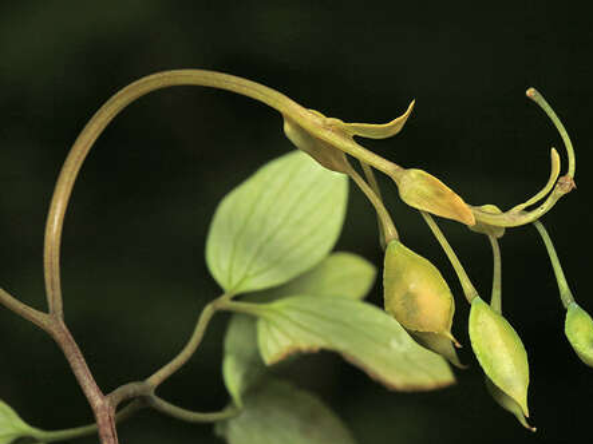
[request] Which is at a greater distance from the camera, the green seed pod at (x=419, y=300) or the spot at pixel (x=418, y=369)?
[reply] spot at pixel (x=418, y=369)
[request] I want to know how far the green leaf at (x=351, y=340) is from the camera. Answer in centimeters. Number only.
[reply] 20.3
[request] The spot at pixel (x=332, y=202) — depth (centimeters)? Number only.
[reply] 21.6
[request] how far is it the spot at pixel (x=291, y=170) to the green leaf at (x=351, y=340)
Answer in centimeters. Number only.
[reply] 2.8
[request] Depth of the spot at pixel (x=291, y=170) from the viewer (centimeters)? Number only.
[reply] 21.7
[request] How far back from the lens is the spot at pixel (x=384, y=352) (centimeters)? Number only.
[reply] 20.3
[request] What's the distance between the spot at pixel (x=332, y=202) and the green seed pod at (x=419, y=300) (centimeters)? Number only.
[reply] 6.0
